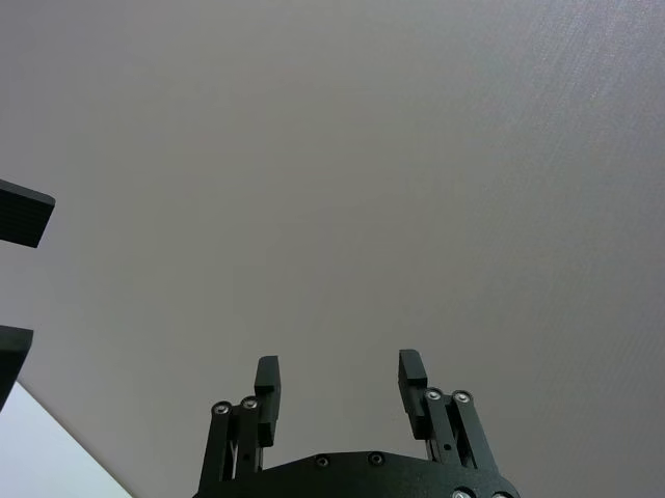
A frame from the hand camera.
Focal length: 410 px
1. Answer this for the image: pixel (582, 363) closer to the camera than pixel (198, 249)? Return JSON.
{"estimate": true}
2. Estimate the camera's range to pixel (278, 423). Use inches. Return JSON.
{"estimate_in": 10}
3. Please estimate how far pixel (582, 363) lies from pixel (507, 307). Use inches. Return JSON.
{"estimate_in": 2}
4. Does the camera see pixel (228, 267) from a shorter distance than pixel (507, 307)? Return JSON.
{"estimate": false}
